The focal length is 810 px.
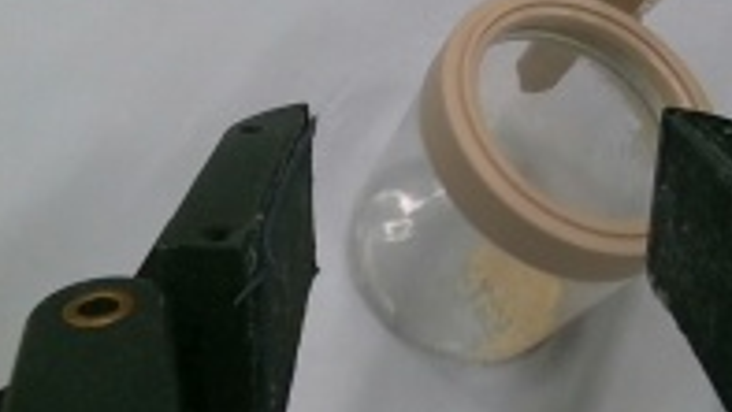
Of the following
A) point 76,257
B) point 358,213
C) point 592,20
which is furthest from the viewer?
point 358,213

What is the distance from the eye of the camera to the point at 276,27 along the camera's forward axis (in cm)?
30.2

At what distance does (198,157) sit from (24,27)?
0.244 feet

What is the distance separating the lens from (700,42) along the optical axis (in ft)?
1.192

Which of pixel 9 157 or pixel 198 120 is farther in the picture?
pixel 198 120

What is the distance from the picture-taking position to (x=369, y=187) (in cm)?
28.2

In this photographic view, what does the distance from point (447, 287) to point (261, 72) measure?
0.102 meters

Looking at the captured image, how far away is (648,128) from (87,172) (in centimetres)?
17.2

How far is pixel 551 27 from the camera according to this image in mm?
219

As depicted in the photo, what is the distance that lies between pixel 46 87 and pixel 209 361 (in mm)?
218

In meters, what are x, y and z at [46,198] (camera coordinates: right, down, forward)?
(-0.097, -0.003, 0.251)

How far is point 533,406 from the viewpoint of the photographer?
0.867ft

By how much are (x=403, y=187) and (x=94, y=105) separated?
107 millimetres

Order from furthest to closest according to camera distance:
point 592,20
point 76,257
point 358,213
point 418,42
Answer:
1. point 418,42
2. point 358,213
3. point 76,257
4. point 592,20

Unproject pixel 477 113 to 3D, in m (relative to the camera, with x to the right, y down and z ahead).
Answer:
(0.027, -0.022, 0.191)

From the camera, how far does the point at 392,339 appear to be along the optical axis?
0.261m

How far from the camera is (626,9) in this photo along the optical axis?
8.85 inches

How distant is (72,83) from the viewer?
27.0 cm

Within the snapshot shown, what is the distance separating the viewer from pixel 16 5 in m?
0.277

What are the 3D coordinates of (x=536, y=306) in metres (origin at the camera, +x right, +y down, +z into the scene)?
(0.050, 0.029, 0.237)

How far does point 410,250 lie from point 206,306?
20.3 centimetres

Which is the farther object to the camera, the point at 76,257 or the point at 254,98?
the point at 254,98

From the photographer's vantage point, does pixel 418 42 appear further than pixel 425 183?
Yes
